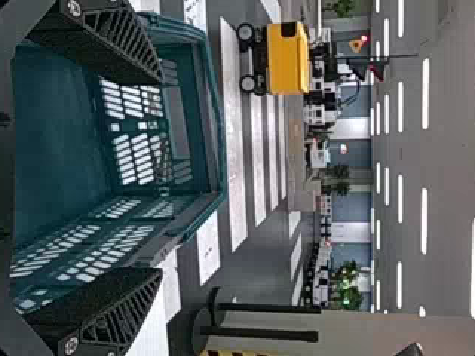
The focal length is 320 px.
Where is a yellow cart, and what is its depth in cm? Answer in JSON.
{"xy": [275, 40], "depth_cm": 334.3}
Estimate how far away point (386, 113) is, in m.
10.122
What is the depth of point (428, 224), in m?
5.854
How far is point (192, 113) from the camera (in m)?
0.378
